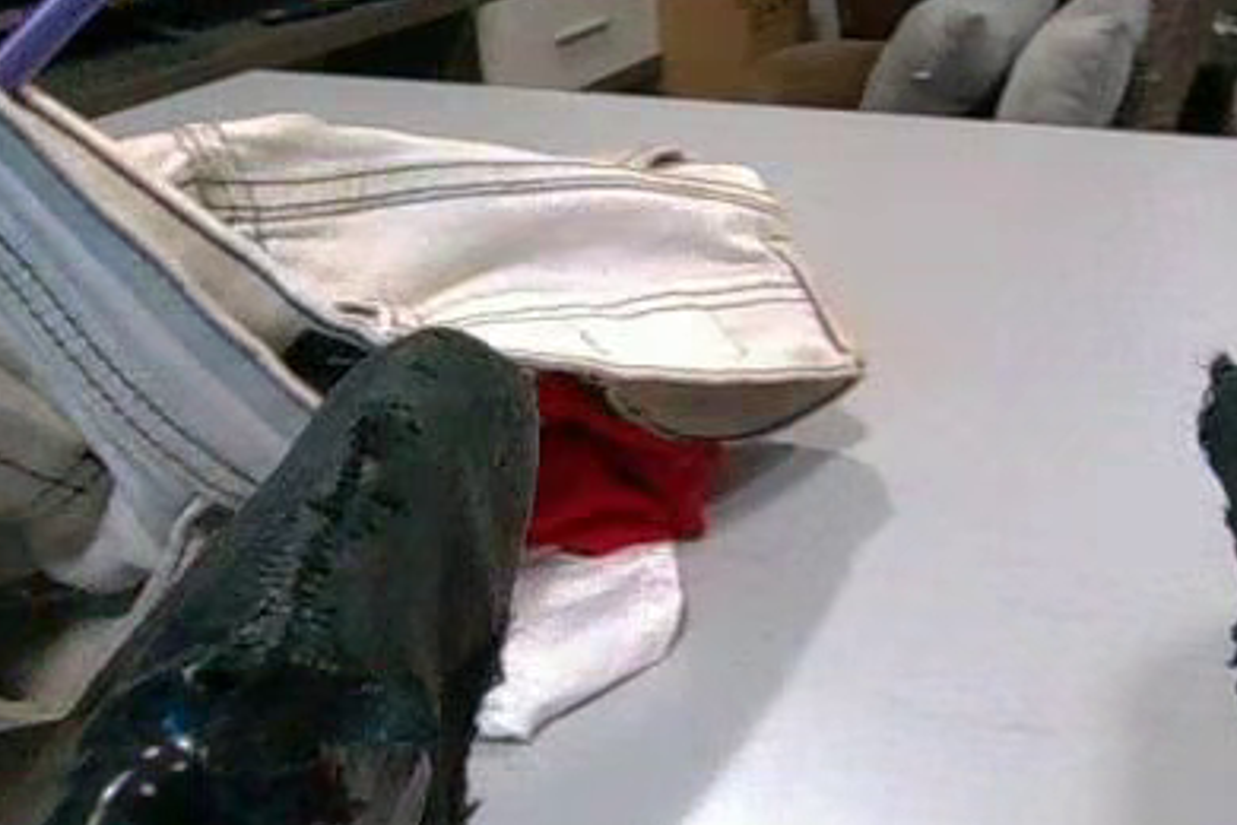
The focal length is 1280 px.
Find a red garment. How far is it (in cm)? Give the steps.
Pixel: (620, 487)
Edge pixels: (601, 552), (629, 422)
Apparent size = sqrt((629 - 601)^2 + (552 - 422)^2) = 133 px
Real size ≈ 3.8 cm
Depth = focal length * real size / apparent size = 1280 * 3.8 / 133 = 36.6 cm
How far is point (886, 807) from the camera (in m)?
0.296
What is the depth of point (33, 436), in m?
0.278
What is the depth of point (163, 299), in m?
0.249
